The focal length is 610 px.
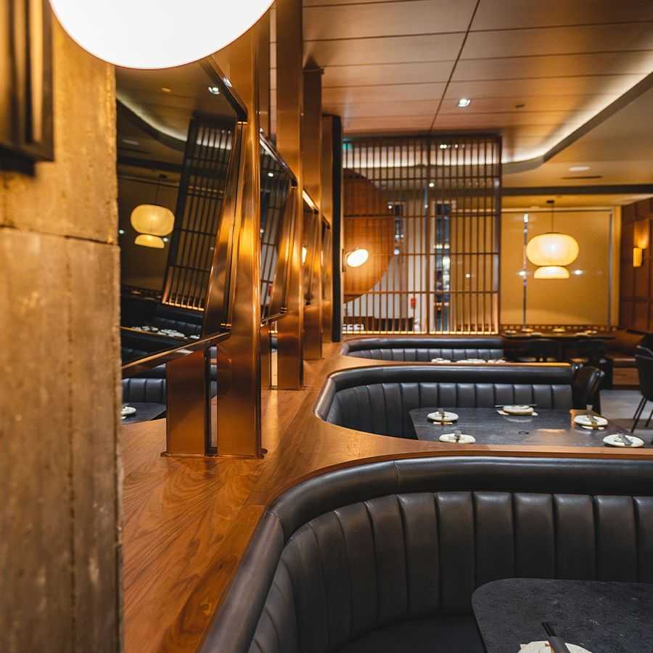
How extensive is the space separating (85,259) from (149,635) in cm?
70

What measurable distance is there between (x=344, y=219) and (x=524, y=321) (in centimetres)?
631

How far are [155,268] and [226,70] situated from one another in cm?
105

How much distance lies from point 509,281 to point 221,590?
11.9 metres

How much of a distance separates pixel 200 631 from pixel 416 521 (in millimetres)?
1127

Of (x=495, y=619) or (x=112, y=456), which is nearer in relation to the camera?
(x=112, y=456)

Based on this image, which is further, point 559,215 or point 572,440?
point 559,215

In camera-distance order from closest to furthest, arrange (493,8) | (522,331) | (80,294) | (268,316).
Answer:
(80,294) → (268,316) → (493,8) → (522,331)

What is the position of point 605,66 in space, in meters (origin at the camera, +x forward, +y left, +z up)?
(5.00, -2.28, 2.12)

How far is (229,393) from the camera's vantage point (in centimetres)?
202

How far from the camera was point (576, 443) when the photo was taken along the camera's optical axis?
9.46 feet

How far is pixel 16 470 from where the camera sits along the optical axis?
1.57ft

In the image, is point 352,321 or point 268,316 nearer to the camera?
point 268,316

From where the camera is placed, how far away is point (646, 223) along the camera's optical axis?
10539 millimetres

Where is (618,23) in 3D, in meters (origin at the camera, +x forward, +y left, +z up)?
(4.20, -2.00, 2.08)

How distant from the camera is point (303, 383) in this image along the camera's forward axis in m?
3.68

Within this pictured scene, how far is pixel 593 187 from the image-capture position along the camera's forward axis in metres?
10.3

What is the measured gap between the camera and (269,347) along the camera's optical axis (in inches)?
146

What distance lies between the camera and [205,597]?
1.09 m

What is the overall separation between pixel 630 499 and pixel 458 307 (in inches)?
376

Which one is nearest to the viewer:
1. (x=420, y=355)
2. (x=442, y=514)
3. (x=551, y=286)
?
(x=442, y=514)

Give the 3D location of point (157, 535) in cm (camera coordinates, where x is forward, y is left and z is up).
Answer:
(138, 38, -47)

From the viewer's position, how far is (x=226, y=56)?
1.95m
